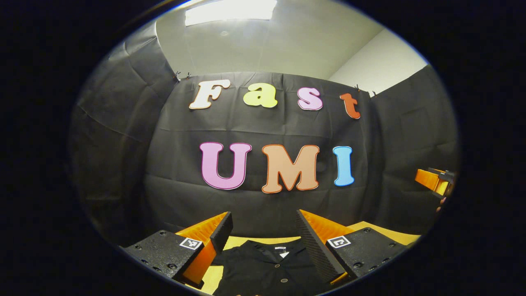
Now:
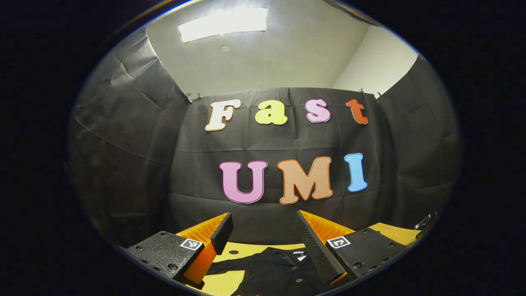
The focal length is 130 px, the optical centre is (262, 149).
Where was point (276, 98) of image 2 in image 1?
[268, 82]
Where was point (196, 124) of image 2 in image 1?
[181, 102]
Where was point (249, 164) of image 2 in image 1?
[231, 146]
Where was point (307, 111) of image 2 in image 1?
[299, 97]
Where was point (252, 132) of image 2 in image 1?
[238, 113]
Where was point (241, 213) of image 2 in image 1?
[219, 200]
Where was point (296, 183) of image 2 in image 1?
[281, 170]
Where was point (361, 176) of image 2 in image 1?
[348, 171]
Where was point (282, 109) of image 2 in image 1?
[272, 92]
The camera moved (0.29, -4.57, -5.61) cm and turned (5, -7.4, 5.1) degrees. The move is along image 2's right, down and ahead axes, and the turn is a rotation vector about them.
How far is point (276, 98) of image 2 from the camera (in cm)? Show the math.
In image 1: (268, 82)
Lens distortion: too large to triangulate
Depth ≈ 92.9 cm
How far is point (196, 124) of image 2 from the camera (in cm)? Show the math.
In image 1: (181, 102)
Lens distortion: too large to triangulate
Depth ≈ 93.3 cm
